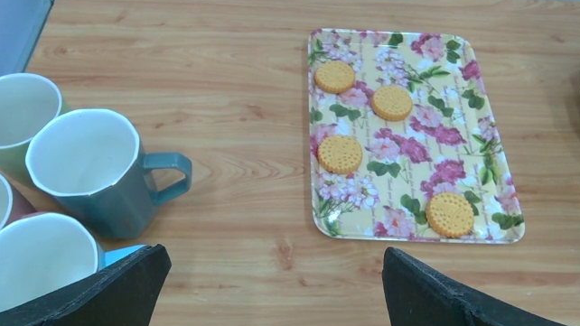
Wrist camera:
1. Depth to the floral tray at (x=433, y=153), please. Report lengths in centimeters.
around 43.5 centimeters
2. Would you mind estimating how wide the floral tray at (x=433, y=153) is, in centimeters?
around 21.4 centimeters
